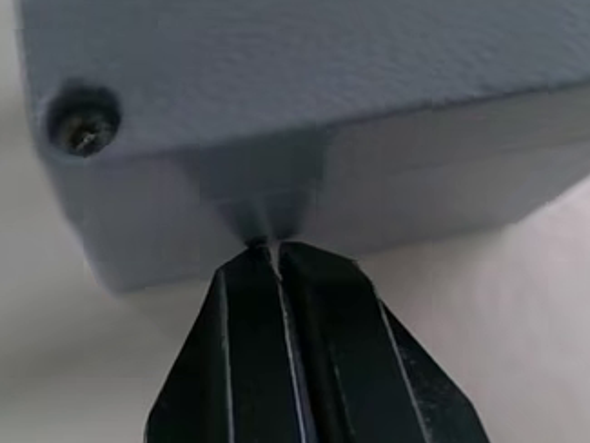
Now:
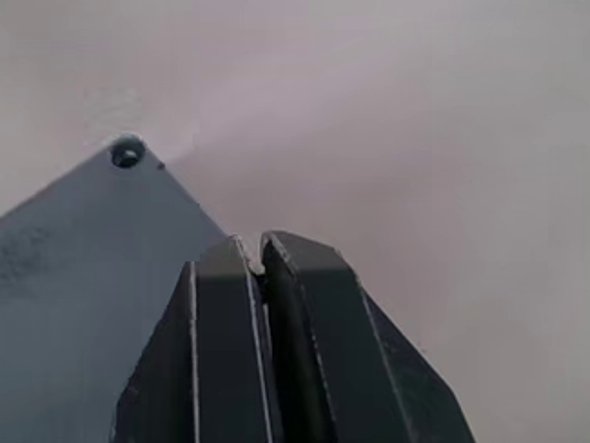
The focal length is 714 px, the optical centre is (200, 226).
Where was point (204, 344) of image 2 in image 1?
on the gripper
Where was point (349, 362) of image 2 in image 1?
on the gripper
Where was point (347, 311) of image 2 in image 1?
on the gripper
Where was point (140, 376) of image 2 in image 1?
on the gripper
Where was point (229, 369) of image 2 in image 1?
on the gripper
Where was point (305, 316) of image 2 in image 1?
on the gripper
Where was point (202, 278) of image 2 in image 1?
on the gripper
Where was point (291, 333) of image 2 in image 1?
on the gripper
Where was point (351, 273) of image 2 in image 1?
on the gripper
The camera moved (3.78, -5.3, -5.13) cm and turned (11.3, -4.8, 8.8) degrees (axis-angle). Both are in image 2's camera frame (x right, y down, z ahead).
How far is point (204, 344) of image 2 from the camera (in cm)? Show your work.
In image 1: it moves with the camera, so can't triangulate
Depth by eye ≈ 6.8 cm
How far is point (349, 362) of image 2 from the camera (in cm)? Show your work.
In image 1: it moves with the camera, so can't triangulate
Depth by eye ≈ 6.6 cm
